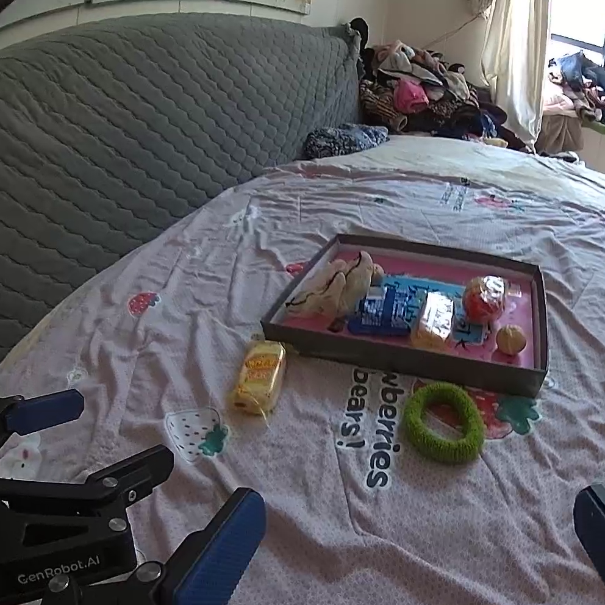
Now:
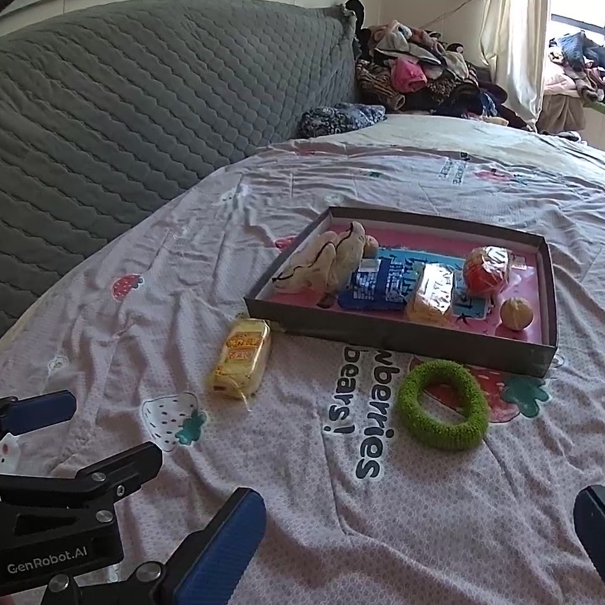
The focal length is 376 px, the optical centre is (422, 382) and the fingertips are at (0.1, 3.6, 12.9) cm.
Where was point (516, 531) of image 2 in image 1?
[508, 534]
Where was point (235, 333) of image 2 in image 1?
[253, 355]
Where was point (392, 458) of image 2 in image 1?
[398, 470]
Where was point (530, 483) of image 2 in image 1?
[521, 492]
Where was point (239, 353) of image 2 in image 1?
[258, 373]
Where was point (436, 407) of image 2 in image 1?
[437, 425]
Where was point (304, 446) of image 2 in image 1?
[319, 458]
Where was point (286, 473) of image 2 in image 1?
[303, 482]
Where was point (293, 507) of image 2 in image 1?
[311, 511]
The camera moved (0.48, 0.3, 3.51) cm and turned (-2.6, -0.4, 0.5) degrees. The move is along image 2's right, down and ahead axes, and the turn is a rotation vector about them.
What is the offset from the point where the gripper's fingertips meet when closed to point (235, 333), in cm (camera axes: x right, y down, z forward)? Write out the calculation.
Same point in image 1: (253, 355)
Lens distortion: too large to triangulate
Depth ~ 31.1 cm
Right of the camera ~ -17.0 cm
Down from the camera ~ -4.4 cm
From the fingertips = (right, down, depth) - fingertips = (-17.0, -4.4, 31.1) - (0.1, 3.6, 12.9) = (-17.1, -8.0, 18.2) cm
Is that point where the fingertips would close? no
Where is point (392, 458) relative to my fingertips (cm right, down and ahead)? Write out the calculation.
Same point in image 1: (398, 470)
Lens distortion: small
Without the rotation = (398, 470) rotated by (2.6, 0.4, -0.5) degrees = (402, 452)
Disparity in x = 402 - 392 = 10 px
Pixels from centre = 402 - 422 = -20 px
Depth = (focal length * move right - pixels from centre * move ahead) / disparity = (376 * 0.48 - (-20) * 3.51) / 10 = (180.48 - (-70.2)) / 10 = 250.68 / 10 = 25.1 cm
Right of the camera = (x - centre x) * depth / focal length = (392 - 422) * 25.1 / 376 = -2.0 cm
Down from the camera = (y - centre y) * depth / focal length = (458 - 382) * 25.1 / 376 = 5.1 cm
From the fingertips = (right, down, depth) - fingertips = (-2.0, 5.1, 25.1) - (0.1, 3.6, 12.9) = (-2.1, 1.5, 12.2) cm
Is that point where the fingertips would close? no
